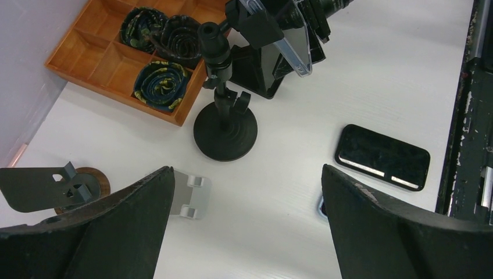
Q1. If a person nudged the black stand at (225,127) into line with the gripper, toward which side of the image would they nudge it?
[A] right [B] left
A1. [A]

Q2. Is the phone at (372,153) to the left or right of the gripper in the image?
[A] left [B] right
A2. [B]

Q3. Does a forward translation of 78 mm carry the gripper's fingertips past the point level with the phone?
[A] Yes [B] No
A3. [B]

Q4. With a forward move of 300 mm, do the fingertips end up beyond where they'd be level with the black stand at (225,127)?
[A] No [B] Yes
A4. [B]

